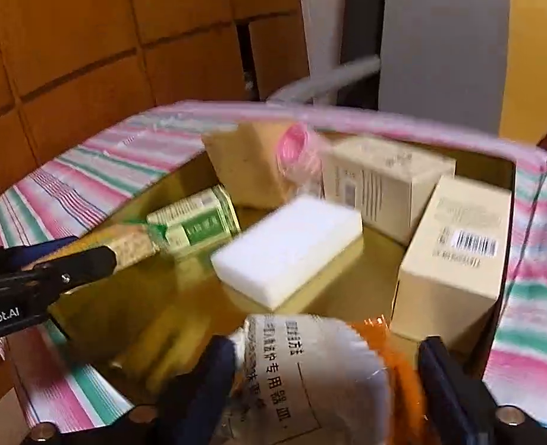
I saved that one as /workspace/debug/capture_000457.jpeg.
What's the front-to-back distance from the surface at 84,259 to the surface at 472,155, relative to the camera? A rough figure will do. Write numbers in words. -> three inches
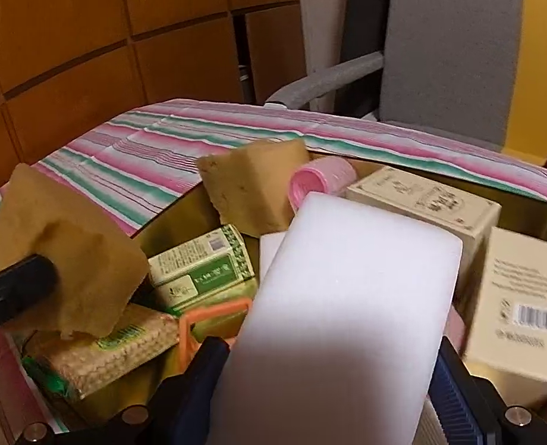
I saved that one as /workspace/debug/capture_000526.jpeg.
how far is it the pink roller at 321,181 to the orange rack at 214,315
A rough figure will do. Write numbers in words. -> five inches
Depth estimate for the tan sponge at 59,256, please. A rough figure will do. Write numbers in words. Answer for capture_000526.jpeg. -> five inches
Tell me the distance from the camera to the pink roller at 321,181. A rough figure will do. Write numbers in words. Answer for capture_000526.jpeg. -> ten inches
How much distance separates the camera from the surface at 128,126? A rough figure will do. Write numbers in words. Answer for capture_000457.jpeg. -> thirty-one inches
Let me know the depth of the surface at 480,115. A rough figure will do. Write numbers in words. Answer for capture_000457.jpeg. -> thirty-three inches
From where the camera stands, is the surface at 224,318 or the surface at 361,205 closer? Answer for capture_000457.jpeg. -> the surface at 224,318
